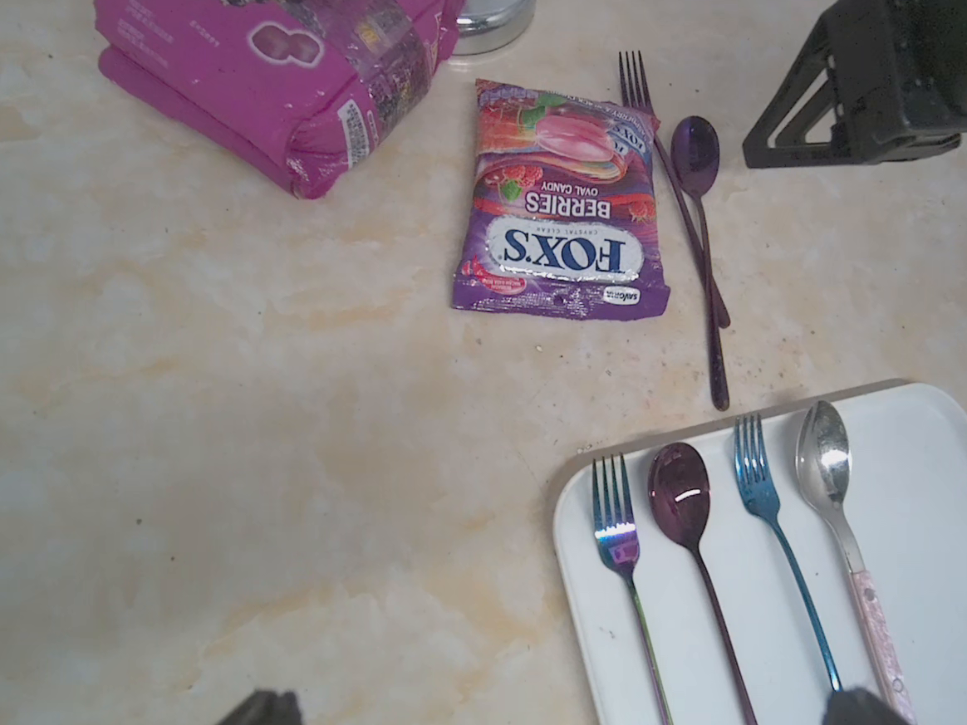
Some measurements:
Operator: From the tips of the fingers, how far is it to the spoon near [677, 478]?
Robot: Looks like 21.9 centimeters.
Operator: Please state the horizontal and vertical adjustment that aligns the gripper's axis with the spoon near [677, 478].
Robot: The alignment correction needed for the spoon near [677, 478] in gripper coordinates is 7.6 centimeters right and 9.4 centimeters down.
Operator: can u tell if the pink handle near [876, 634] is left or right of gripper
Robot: The answer is right.
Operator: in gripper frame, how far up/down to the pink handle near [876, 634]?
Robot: The TCP, moving up or down in the gripper's frame to center on the pink handle near [876, 634], needs to go 17.4 centimeters down.
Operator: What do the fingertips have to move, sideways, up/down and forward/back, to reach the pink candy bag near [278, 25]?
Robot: 13.3 centimeters left, 11.0 centimeters up and 26.9 centimeters forward, relative to the hand.
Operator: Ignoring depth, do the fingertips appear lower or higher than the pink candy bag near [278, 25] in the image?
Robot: The fingertips are lower in the image.
